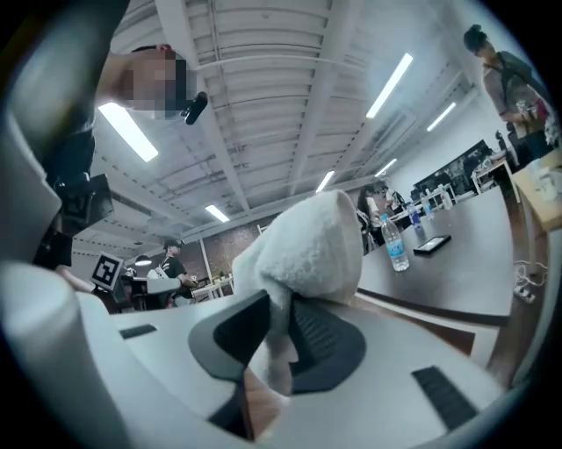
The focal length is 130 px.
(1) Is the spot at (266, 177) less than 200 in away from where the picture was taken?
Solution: Yep
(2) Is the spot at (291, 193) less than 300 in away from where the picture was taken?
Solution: Yep
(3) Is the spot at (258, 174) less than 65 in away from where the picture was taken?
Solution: Nope
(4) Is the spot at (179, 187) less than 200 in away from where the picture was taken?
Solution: Yep
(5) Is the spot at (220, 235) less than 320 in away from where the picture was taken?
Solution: Yep
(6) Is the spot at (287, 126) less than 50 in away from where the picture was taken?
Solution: Nope
